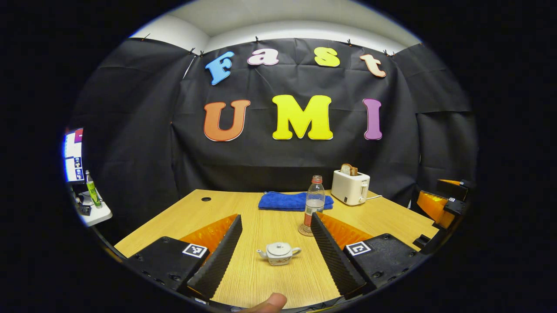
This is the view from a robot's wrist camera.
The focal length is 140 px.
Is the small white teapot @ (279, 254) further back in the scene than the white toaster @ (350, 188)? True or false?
false
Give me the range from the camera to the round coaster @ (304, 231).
Its depth is about 382 mm.
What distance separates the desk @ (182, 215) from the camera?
It's roughly 406 mm from the lens.
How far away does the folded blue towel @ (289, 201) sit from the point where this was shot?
The depth is 569 mm.
